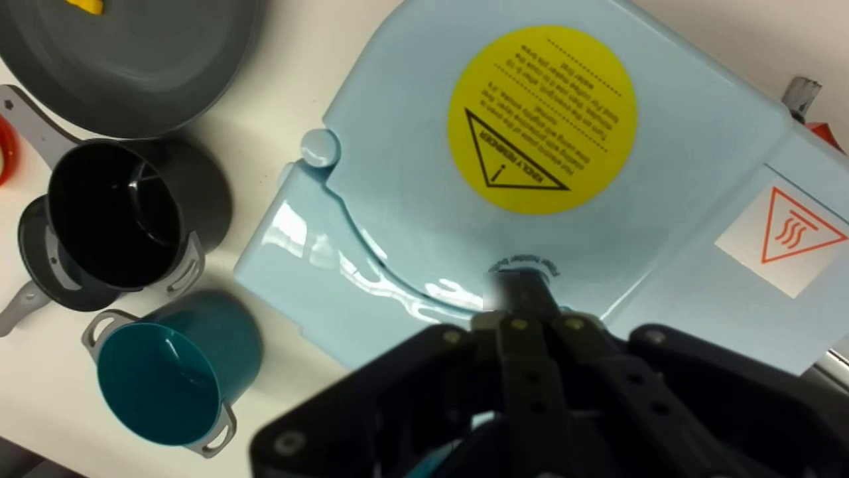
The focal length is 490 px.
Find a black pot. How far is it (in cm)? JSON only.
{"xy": [112, 212], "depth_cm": 41.7}
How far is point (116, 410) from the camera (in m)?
0.414
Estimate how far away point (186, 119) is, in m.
0.384
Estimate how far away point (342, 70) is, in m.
0.387
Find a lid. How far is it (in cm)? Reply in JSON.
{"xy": [412, 165], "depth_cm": 18.4}
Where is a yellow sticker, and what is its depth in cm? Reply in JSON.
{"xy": [543, 119], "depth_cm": 17.2}
